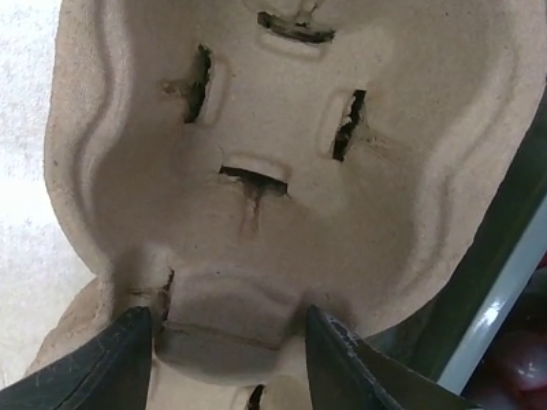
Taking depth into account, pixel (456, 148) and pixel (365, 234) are 3 centimeters apart.
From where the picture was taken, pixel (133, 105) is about 13 centimeters away.
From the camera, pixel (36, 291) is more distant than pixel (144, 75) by 9 centimeters.
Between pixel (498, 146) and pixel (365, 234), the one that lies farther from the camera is pixel (365, 234).
